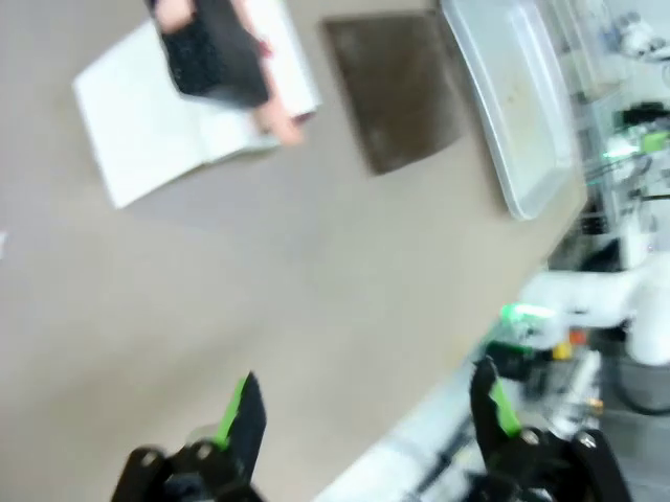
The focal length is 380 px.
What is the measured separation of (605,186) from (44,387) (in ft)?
6.360

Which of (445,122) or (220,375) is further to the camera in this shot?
(445,122)

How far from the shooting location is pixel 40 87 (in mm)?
194

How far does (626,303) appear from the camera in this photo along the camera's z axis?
0.618 metres

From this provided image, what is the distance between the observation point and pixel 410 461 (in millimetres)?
626

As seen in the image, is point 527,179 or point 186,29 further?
point 527,179

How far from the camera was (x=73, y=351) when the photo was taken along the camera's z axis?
219 mm

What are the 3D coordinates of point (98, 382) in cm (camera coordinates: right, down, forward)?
(-17.2, 9.1, 22.9)

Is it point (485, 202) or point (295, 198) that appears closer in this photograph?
point (295, 198)

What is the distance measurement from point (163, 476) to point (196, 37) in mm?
148

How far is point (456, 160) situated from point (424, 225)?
0.340 feet

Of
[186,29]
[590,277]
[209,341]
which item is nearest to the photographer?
[186,29]

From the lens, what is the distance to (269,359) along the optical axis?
0.311m

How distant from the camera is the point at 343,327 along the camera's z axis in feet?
1.167

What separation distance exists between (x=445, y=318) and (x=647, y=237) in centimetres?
223.9

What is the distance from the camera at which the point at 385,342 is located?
388mm

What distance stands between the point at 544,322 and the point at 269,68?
77.3 centimetres

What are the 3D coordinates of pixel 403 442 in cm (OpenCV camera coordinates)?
(12.1, 33.1, 61.4)

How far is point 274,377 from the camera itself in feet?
1.030

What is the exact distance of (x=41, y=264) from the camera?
0.206m

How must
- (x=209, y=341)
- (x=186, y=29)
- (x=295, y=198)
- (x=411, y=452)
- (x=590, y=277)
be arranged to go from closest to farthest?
1. (x=186, y=29)
2. (x=209, y=341)
3. (x=295, y=198)
4. (x=411, y=452)
5. (x=590, y=277)

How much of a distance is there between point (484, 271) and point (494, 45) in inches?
14.06

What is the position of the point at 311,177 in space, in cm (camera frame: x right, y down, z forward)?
(-2.1, -7.0, 32.8)
